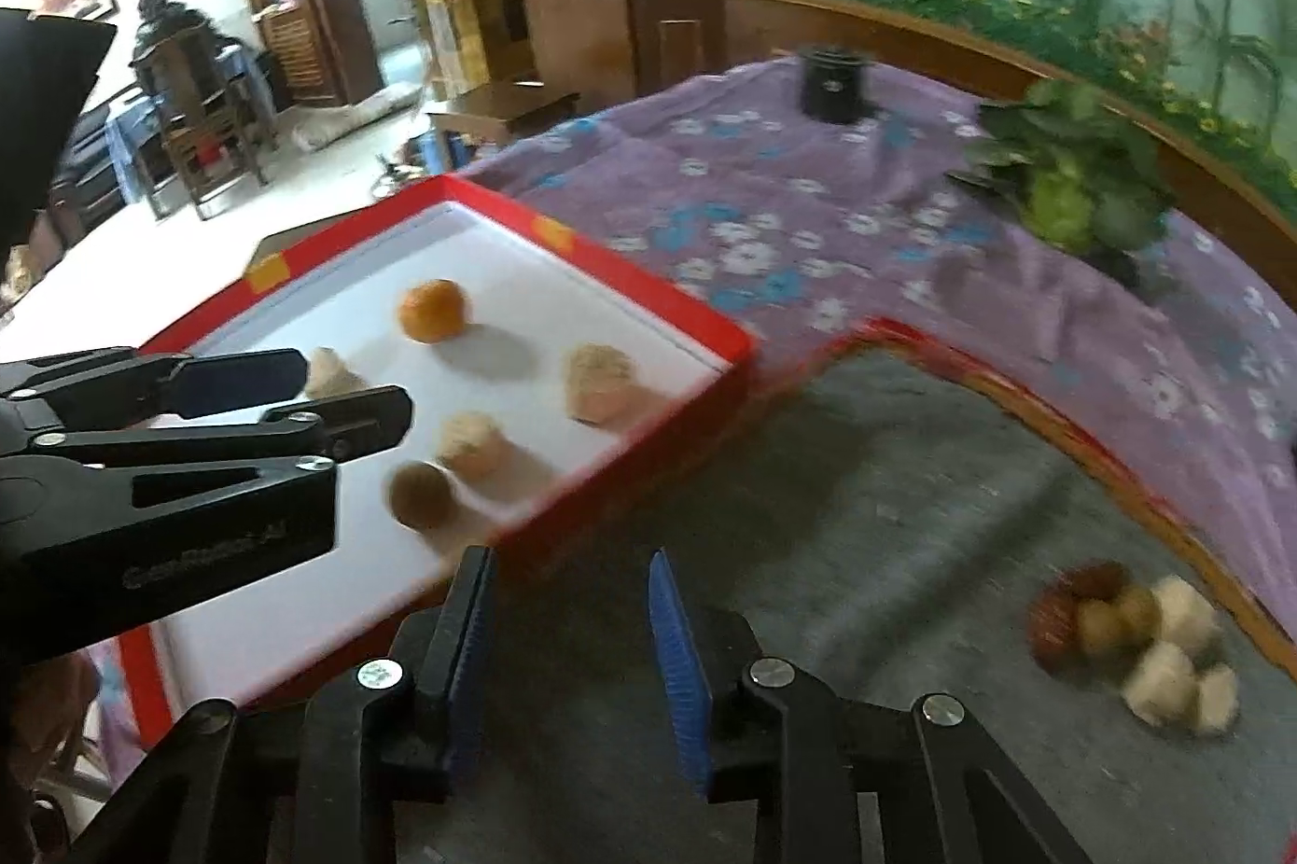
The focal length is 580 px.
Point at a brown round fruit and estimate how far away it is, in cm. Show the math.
Pixel: (421, 499)
Endpoints: (408, 464), (430, 529)
Apparent size = √((430 − 408)² + (529 − 464)²) = 69 px
Real size ≈ 2.4 cm
Depth = focal length × real size ÷ apparent size = 580 × 2.4 ÷ 69 = 20.2 cm
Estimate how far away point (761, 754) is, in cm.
6.4
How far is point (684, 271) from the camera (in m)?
0.295
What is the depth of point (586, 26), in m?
1.310
